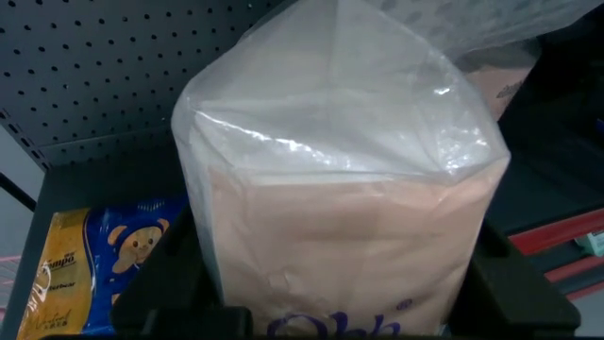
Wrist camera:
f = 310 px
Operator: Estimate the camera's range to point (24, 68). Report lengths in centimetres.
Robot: 37.9 cm
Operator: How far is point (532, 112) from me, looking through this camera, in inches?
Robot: 24.0 in
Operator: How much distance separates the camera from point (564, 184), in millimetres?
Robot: 496 mm
